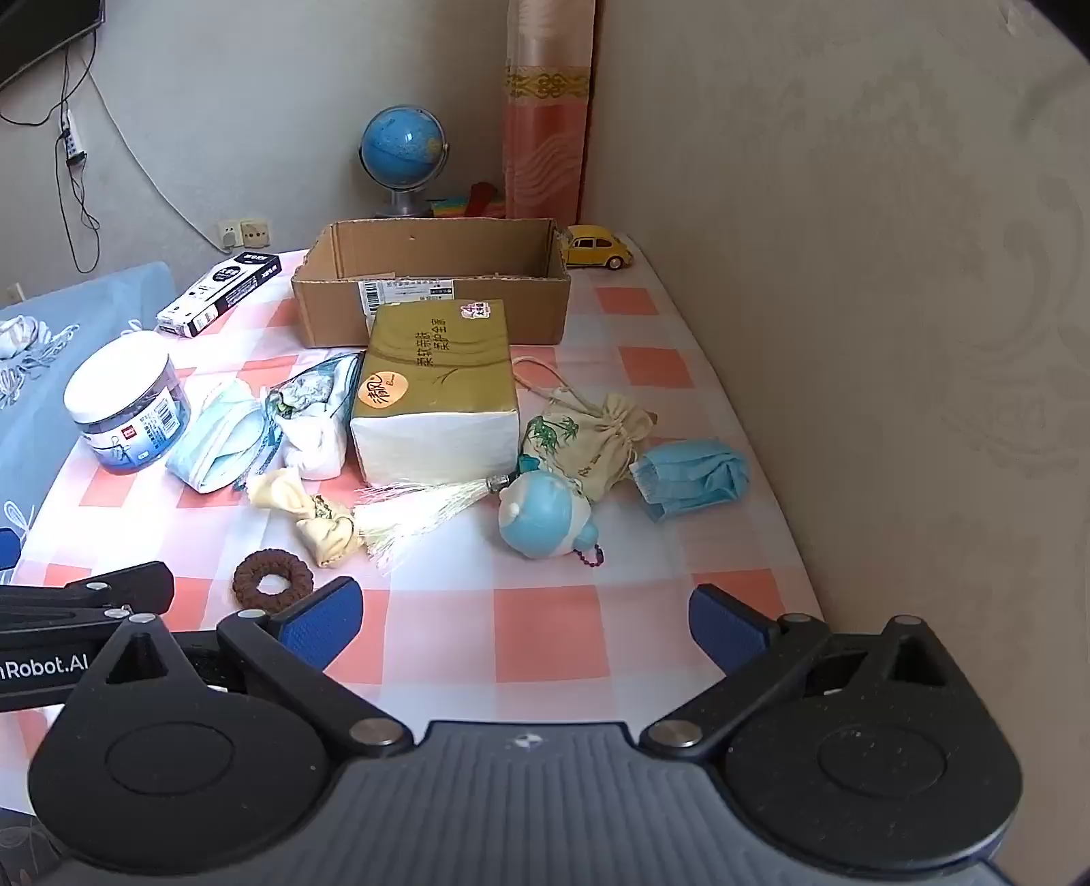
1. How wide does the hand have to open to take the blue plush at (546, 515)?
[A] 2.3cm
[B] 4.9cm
B
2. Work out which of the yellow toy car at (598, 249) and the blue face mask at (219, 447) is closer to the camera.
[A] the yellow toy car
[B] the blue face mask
B
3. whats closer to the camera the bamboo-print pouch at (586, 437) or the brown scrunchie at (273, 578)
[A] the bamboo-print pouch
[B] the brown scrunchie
B
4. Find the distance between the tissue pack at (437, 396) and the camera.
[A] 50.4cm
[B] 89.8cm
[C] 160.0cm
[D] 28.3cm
D
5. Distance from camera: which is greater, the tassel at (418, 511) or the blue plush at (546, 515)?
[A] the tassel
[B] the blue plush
A
